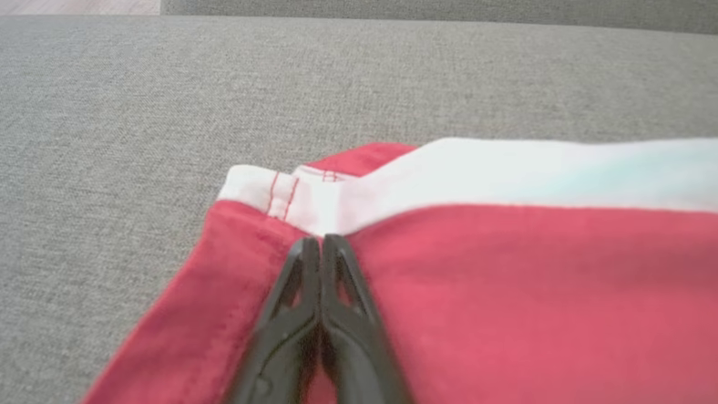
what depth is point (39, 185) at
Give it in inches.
Approximately 5 in.
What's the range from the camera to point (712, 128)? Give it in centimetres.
It's about 16 cm away.
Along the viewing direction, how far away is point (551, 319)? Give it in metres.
I'd say 0.10 m.
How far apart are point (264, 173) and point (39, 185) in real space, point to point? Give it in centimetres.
My estimate is 8 cm.
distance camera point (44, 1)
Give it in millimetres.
It's about 1058 mm away.
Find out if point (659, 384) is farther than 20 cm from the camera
no
